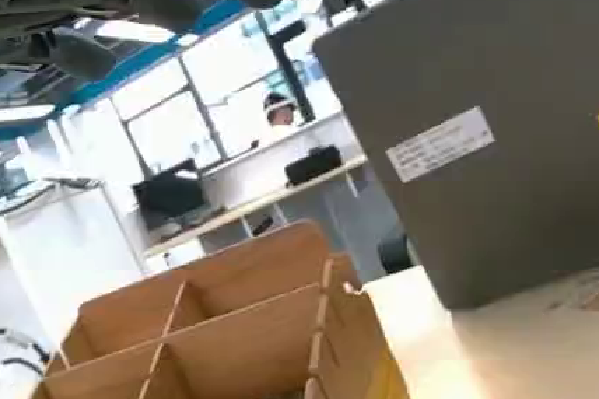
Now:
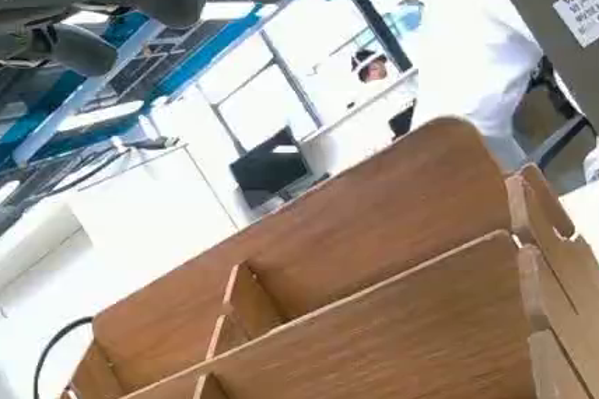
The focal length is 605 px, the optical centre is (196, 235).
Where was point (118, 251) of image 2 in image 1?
[36, 275]
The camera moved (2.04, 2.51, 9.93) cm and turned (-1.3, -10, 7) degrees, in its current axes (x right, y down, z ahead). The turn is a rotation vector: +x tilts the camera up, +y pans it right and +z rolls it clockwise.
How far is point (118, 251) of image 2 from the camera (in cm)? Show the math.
Match in image 1: (36, 275)
Lens distortion: small
Without the rotation = (36, 275) rotated by (1.3, 10, -7) degrees = (150, 273)
Shift in x = 150 - 118 = 32 px
Pixels from centre = 150 - 196 = -46 px
Depth = (focal length * move right - pixels from centre * move ahead) / shift = (605 * 2.04 - (-46) * 9.93) / 32 = (1234.2 - (-456.78)) / 32 = 1690.98 / 32 = 52.8 cm
